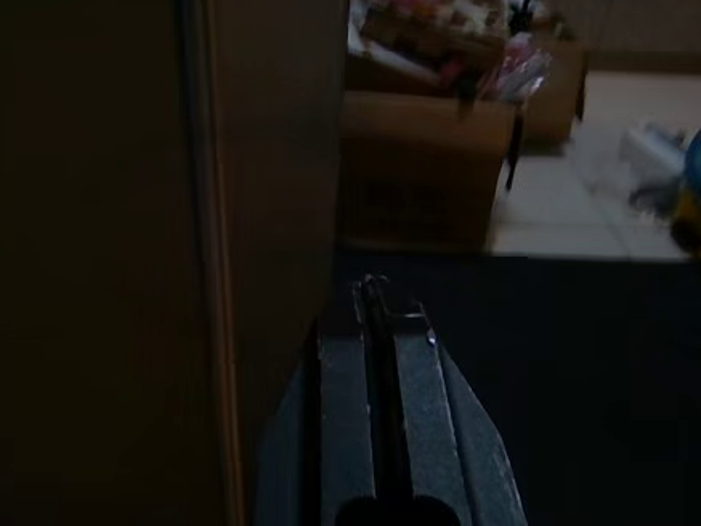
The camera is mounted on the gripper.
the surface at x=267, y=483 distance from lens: 6.9 centimetres
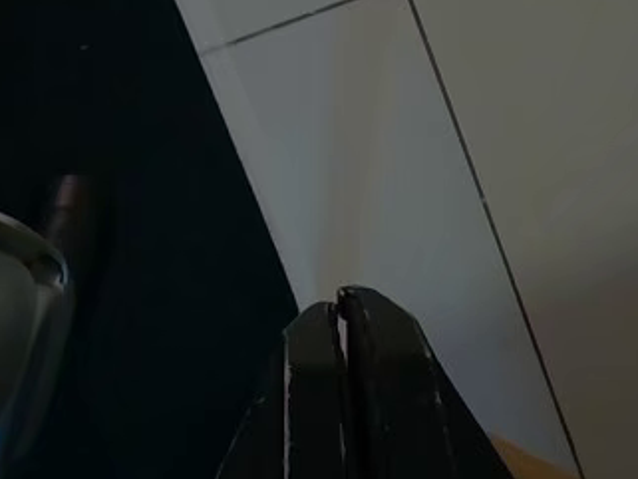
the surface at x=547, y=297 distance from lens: 75.8 centimetres
